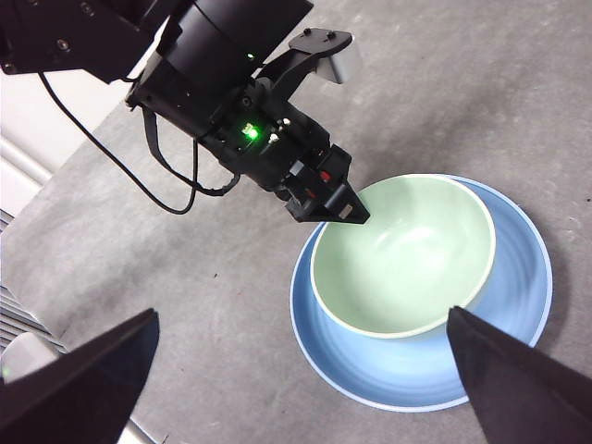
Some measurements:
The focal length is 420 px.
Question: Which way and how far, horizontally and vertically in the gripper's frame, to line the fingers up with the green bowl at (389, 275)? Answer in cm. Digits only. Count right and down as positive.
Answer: (7.2, 9.8)

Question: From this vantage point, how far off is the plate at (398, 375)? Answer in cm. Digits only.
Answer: 31.1

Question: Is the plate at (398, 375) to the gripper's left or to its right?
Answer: right

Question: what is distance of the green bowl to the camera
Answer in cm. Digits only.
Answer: 35.2

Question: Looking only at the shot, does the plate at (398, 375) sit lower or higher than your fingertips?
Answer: lower

